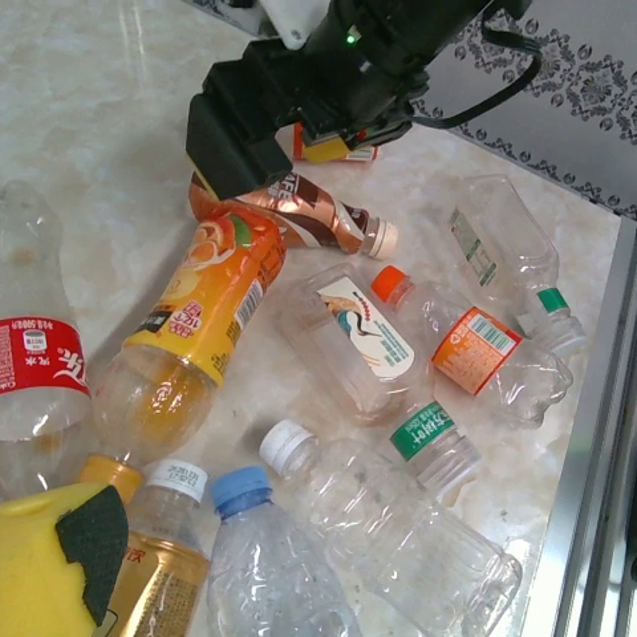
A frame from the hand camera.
Would rotating the camera to the left push the red-labelled bottle near x=16, y=373 further from the centre of view?
[A] yes
[B] no
B
If the photo is flipped horizontally, on which side of the red-labelled bottle near x=16, y=373 would the blue-capped bottle near x=275, y=572 appear: right or left?
[A] right
[B] left
B
Trimming the image from the bottom edge upward, which of the blue-capped bottle near x=275, y=572 or the red-labelled bottle near x=16, y=373 stays visible longer?
[A] the blue-capped bottle
[B] the red-labelled bottle
B
